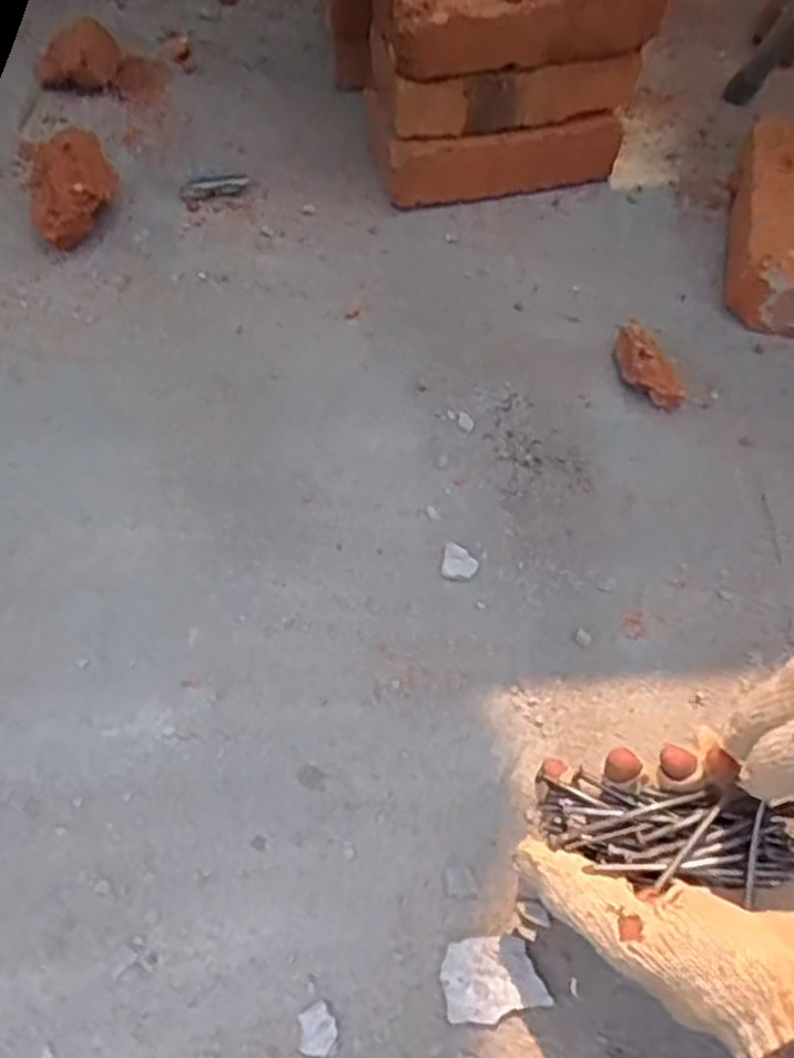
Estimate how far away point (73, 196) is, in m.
0.552
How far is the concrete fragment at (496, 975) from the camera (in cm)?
38.1
